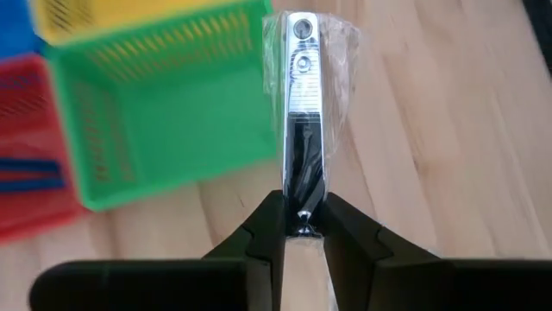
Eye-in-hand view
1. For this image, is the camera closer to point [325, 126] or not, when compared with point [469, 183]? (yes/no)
Yes.
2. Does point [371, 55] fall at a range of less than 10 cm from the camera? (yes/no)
No.
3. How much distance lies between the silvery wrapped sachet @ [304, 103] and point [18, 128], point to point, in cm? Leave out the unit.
25.6
